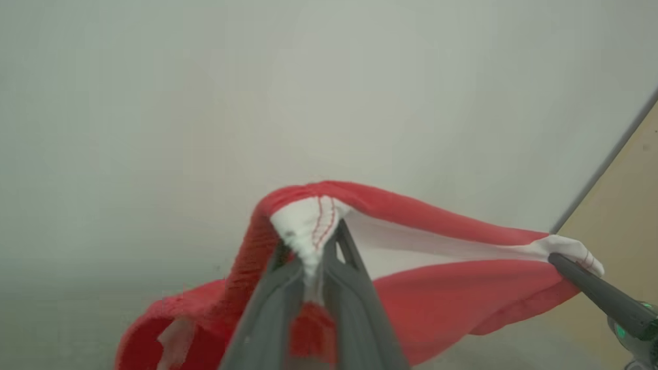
<question>Distance of the point at (231, 143) from the lens?
A: 23.5 cm
B: 39.3 cm</question>
<answer>B</answer>
<question>Does the plain pale wall at (281, 64) lie beyond 75 cm of the camera?
A: No
B: Yes</question>
<answer>A</answer>
<question>For this image, determine the depth of the point at (33, 284).
A: 32.6 cm
B: 66.5 cm</question>
<answer>A</answer>
<question>Please estimate how far the point at (275, 168) lies from the plain pale wall at (281, 64).
A: 6.1 cm
B: 13.3 cm</question>
<answer>B</answer>
<question>Let me know the depth of the point at (275, 168).
A: 76.4 cm
B: 44.2 cm</question>
<answer>B</answer>
